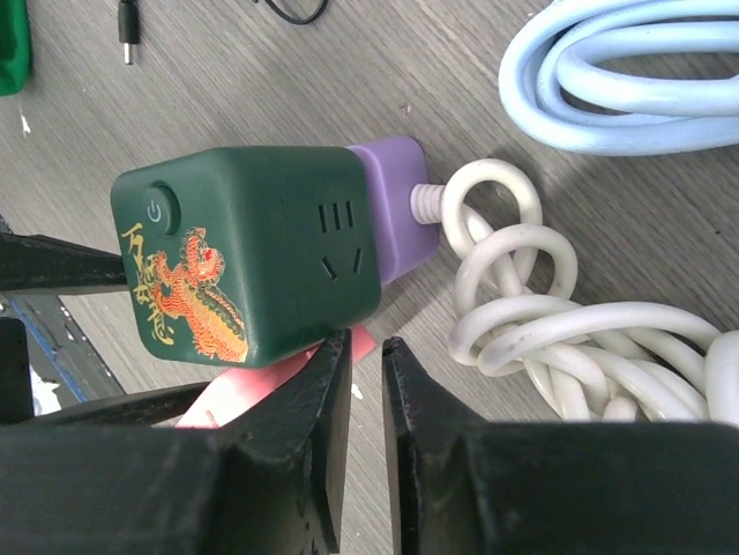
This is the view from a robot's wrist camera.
How far away from the viewer does pixel (206, 242) sit? -> 4.8 inches
Checking: how far is pixel (565, 112) from my camera right now? -> 5.1 inches
How much further from the lens than pixel (4, 249) is pixel (106, 184)? -> 6.2 inches
How far away does pixel (457, 384) sit from the point where this was shot? -> 8.1 inches
What distance separates pixel (146, 205) from the camera? -> 5.1 inches
